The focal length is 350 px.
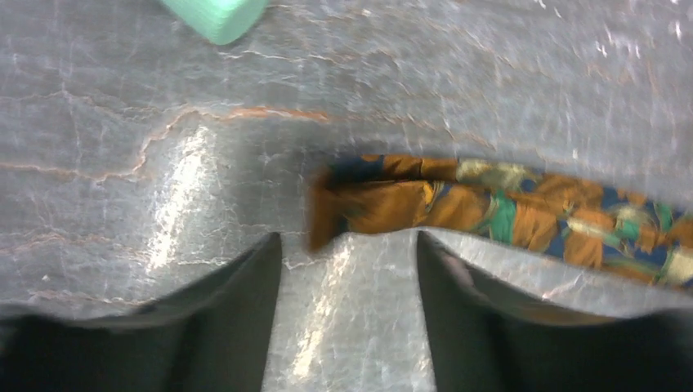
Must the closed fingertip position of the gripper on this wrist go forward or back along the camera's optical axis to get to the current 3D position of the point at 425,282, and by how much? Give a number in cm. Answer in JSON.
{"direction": "back", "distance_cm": 2.3}

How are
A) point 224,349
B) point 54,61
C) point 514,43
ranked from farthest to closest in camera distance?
point 514,43 > point 54,61 > point 224,349

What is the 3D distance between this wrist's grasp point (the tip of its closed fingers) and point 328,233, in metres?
0.058

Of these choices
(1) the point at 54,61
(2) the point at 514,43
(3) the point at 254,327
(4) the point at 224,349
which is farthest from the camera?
(2) the point at 514,43

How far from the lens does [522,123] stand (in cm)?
23.3

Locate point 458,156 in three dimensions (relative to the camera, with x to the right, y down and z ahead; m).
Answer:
(0.067, -0.026, 0.223)

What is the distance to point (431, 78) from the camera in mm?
212

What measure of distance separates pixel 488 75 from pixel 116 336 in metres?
0.233

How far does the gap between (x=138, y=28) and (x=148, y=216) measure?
0.303 ft

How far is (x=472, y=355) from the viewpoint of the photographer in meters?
0.078

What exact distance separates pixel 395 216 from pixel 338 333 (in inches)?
3.19

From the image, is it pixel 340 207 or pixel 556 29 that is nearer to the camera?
pixel 340 207

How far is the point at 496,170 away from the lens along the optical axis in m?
0.220

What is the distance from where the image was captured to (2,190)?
16.3 centimetres

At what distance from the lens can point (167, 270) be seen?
0.609 feet

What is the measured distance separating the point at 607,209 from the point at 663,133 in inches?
3.02

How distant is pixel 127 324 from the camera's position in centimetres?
5.8

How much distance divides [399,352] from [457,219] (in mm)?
94

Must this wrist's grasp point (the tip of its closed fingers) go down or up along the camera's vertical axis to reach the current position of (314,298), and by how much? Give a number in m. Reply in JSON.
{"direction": "down", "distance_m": 0.041}

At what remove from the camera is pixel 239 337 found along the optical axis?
0.298 feet

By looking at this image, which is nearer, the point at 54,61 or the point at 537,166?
the point at 54,61

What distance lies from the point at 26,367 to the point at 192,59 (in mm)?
173

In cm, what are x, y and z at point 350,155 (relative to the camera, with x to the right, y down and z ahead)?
(-0.1, -2.4, 20.4)

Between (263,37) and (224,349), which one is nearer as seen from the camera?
(224,349)

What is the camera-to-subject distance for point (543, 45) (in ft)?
0.756

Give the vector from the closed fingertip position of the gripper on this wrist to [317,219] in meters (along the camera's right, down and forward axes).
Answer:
(-0.018, -0.006, 0.054)

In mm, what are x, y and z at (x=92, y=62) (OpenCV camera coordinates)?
(-123, -64, 166)
